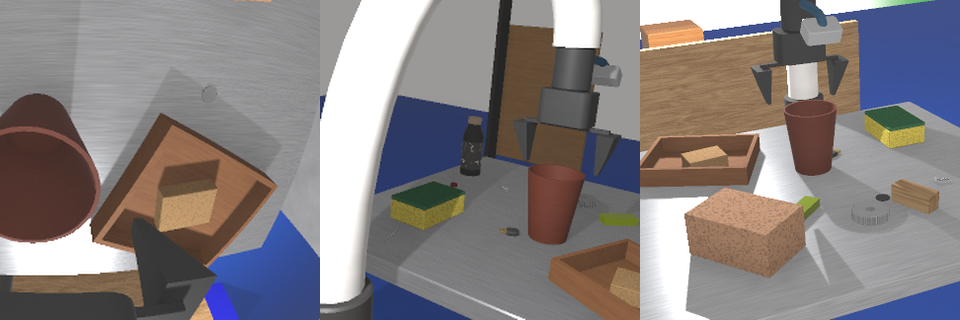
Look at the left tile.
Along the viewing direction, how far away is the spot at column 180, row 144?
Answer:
0.306 meters
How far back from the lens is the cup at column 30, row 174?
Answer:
0.226 meters
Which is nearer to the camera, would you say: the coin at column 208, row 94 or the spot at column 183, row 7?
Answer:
the spot at column 183, row 7
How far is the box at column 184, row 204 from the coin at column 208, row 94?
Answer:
0.126 meters
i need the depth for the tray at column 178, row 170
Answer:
0.323 meters
